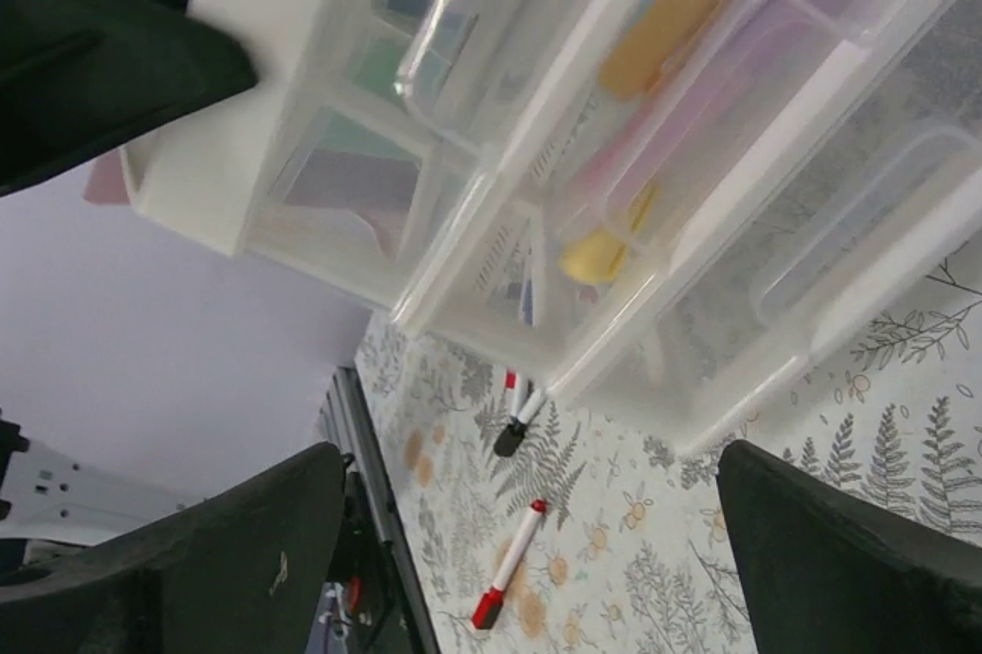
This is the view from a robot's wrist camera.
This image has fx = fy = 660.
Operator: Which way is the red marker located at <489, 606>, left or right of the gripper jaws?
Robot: left
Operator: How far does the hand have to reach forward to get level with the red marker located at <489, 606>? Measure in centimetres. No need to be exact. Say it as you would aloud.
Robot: nine centimetres
